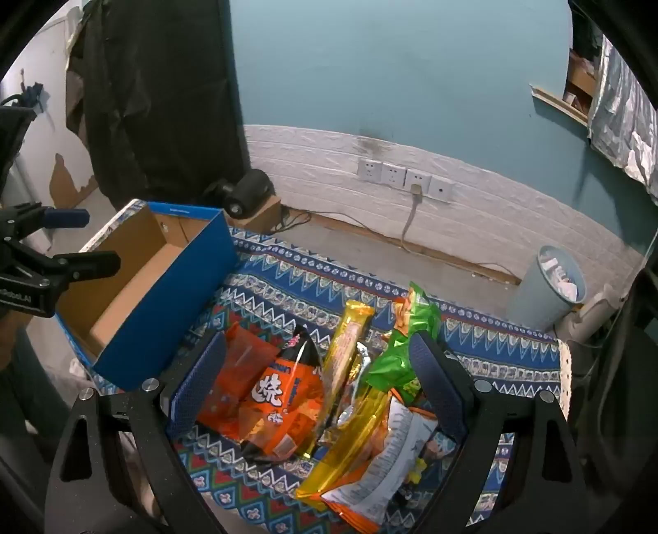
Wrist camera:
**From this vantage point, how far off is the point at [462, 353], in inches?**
Approximately 12.6 inches.

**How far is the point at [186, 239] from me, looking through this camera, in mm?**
470 millimetres, roughly.

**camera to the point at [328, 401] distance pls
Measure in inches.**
It's 10.5 inches away.

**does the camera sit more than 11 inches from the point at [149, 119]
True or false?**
true

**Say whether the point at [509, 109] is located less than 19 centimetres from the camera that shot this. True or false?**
false

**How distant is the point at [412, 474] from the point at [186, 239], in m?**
Roughly 0.543 metres.

